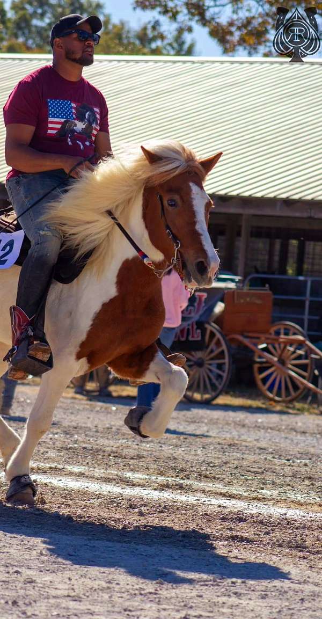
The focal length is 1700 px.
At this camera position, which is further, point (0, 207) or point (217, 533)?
point (0, 207)

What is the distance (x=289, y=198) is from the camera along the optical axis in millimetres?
28250

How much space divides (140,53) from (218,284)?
49.6 m

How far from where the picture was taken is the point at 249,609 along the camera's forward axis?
6684 mm

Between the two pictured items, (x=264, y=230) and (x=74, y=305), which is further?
(x=264, y=230)

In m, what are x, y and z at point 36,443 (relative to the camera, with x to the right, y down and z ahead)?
(-0.73, 0.78, 9.98)

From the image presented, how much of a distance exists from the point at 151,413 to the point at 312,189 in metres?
18.8

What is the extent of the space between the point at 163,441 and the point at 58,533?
7.62m

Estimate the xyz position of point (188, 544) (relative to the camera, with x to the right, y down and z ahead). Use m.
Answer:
(0.14, 1.21, 8.78)

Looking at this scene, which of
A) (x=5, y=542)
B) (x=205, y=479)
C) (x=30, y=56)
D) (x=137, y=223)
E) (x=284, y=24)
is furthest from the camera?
(x=30, y=56)

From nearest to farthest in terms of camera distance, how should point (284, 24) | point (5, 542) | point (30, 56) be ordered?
point (5, 542) < point (284, 24) < point (30, 56)

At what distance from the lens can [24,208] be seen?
10.6 meters

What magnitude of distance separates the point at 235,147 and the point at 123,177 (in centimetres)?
2234

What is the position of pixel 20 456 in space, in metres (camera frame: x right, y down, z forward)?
(-0.83, 0.87, 10.10)

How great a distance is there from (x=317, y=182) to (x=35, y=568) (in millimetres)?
22222

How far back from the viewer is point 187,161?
374 inches

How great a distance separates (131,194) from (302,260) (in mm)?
25435

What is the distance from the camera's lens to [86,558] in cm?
785

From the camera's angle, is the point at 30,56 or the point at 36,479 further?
the point at 30,56

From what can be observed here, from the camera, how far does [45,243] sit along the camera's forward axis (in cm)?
1002

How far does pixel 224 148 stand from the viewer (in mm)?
31812

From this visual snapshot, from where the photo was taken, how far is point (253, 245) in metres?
36.4

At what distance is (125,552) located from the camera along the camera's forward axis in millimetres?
8211
